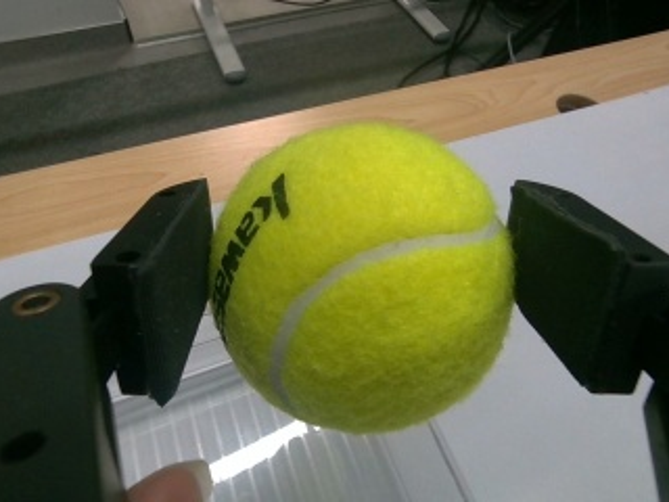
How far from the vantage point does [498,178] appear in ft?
1.19

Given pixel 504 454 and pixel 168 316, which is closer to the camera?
pixel 168 316

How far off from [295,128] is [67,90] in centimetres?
132.1

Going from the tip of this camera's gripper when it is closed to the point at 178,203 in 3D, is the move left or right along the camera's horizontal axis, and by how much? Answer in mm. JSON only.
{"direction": "left", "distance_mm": 36}

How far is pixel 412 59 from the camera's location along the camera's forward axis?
1653 millimetres

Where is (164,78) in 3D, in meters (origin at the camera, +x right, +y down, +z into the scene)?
(-0.556, -0.563, 1.470)

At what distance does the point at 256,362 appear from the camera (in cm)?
7.7

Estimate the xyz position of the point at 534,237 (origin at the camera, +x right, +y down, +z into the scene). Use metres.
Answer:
(0.042, -0.003, 0.097)

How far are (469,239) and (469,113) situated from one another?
41.0cm

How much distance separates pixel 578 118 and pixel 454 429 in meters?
0.32

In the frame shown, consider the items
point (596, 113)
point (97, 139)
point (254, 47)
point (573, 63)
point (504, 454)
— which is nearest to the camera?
point (504, 454)

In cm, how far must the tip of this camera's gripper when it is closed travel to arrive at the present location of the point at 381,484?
17.5

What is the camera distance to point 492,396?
0.857ft

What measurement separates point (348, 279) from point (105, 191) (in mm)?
348

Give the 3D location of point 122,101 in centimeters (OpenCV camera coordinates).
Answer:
(-65.5, -46.1, 138.7)

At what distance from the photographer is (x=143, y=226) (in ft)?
0.28

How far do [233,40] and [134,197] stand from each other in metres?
1.47

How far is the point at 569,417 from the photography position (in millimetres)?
259

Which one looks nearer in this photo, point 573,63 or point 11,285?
point 11,285

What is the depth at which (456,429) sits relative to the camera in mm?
249

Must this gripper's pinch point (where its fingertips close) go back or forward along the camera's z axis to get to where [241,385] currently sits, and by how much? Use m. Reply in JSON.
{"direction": "forward", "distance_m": 0.142}

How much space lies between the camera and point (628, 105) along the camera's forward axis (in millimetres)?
435

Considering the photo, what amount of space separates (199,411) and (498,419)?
0.17 m

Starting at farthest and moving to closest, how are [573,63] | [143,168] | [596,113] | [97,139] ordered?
[97,139], [573,63], [596,113], [143,168]

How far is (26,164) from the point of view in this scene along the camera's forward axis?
3.977 feet

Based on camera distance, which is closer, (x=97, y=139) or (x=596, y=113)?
(x=596, y=113)

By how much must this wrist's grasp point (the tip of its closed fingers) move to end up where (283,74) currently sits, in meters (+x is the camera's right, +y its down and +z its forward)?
(-0.178, -0.595, 1.428)
